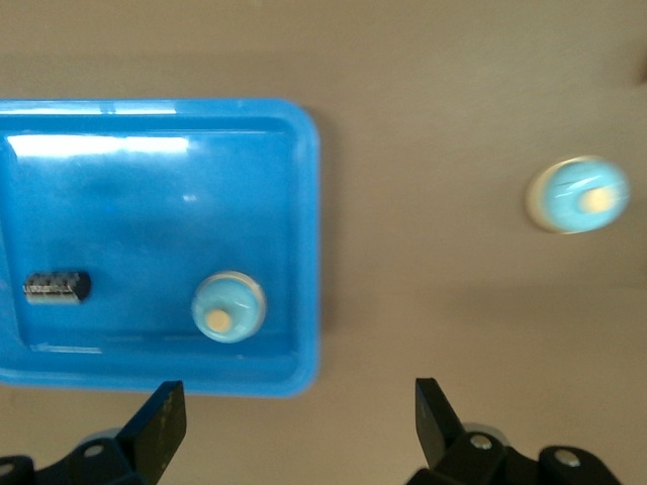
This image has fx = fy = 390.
distance from camera to the point at (15, 210) (millimeters)	367
the point at (589, 126) depth estimate (millimeters)	330
proximity winner the point at (427, 111) vs the point at (360, 406)	point at (427, 111)
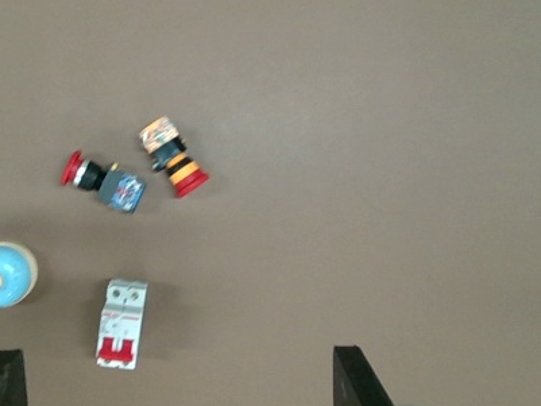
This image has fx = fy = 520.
distance from camera to the point at (254, 385) (millimeters)	556
the point at (436, 154) depth estimate (millimeters)	573
